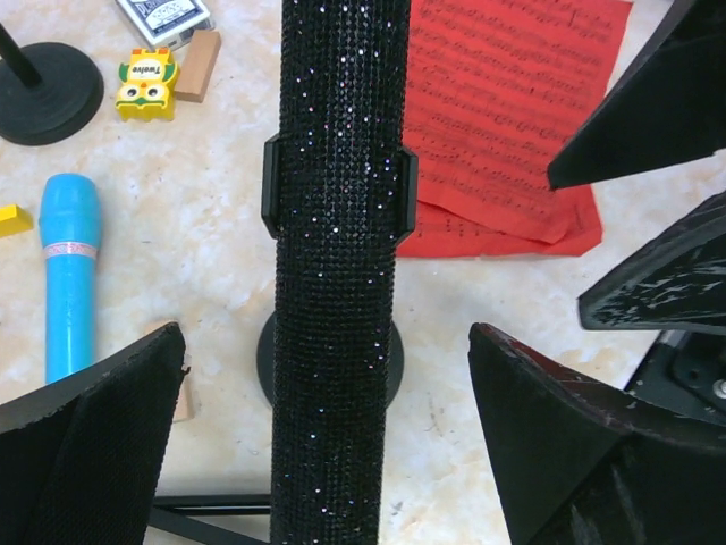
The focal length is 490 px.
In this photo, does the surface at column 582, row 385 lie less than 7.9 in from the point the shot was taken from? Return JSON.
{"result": true}
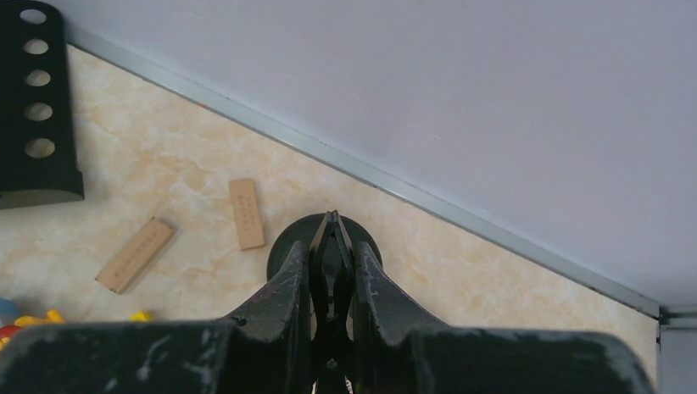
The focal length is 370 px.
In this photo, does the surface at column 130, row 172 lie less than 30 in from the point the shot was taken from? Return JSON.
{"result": true}
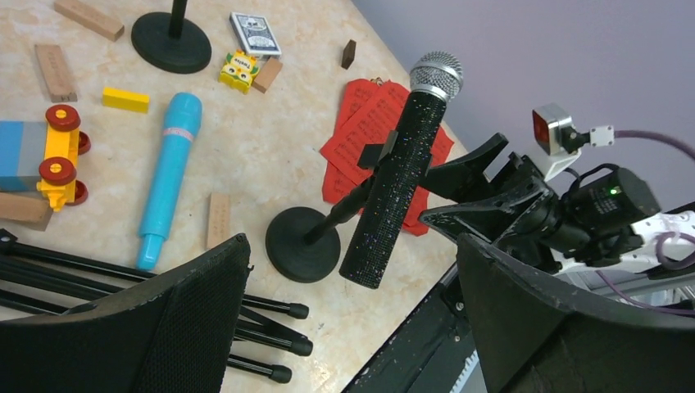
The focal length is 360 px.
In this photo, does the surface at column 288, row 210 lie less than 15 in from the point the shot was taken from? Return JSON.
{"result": false}
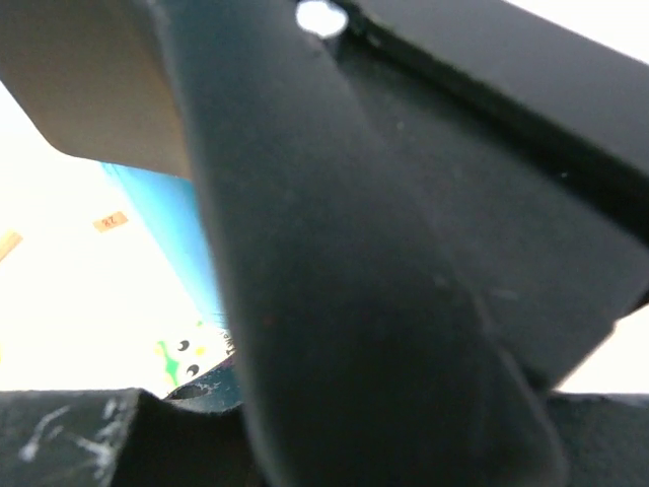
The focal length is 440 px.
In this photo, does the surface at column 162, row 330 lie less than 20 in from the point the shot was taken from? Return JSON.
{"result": true}
